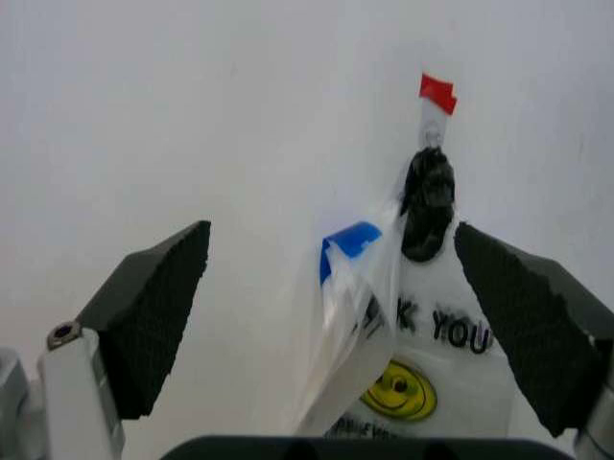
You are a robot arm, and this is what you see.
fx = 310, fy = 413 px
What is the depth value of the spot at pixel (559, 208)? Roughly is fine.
50 centimetres
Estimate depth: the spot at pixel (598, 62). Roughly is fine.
49 centimetres
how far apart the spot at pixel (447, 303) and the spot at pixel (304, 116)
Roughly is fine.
28 centimetres
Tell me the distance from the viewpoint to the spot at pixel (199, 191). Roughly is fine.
40 centimetres
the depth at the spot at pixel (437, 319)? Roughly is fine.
44 centimetres
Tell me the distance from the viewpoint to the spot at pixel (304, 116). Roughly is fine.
41 centimetres
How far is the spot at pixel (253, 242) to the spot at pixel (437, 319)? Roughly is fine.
27 centimetres
